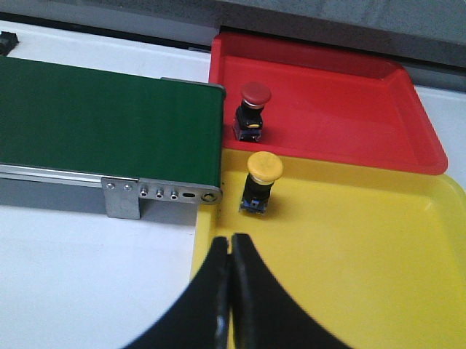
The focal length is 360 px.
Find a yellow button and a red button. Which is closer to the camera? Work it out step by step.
Yellow button: pixel (264, 163), depth ≈ 36.4 cm
Red button: pixel (256, 94), depth ≈ 43.0 cm
Depths: 36.4 < 43.0
Closer: yellow button
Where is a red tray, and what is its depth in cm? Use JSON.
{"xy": [340, 107], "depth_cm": 56.2}
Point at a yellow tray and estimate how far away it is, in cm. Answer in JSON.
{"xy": [362, 243], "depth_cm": 41.0}
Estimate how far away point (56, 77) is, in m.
0.400
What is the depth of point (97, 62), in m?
0.541
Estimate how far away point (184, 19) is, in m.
0.549
